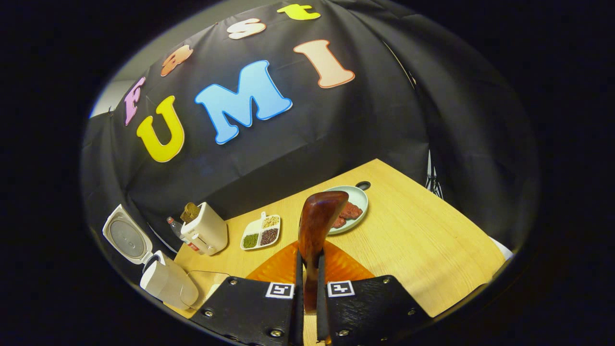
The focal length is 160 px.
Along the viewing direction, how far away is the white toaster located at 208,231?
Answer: Roughly 43.5 centimeters.
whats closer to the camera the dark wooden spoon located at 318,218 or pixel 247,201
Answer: The nearer one is the dark wooden spoon located at 318,218.
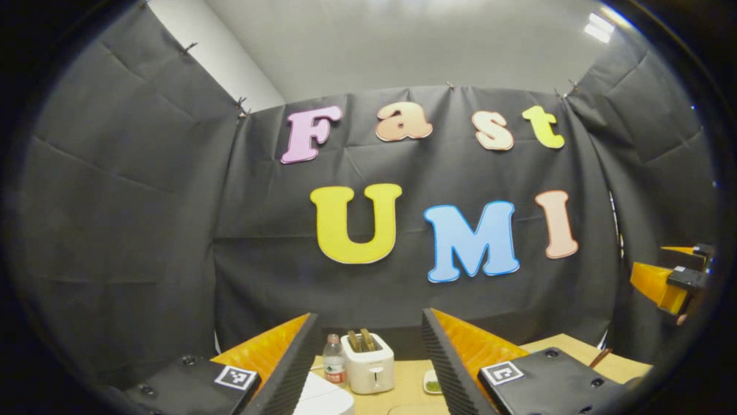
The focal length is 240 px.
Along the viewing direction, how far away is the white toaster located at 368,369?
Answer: Roughly 50.0 centimeters.
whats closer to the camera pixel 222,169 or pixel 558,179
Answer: The nearer one is pixel 558,179.
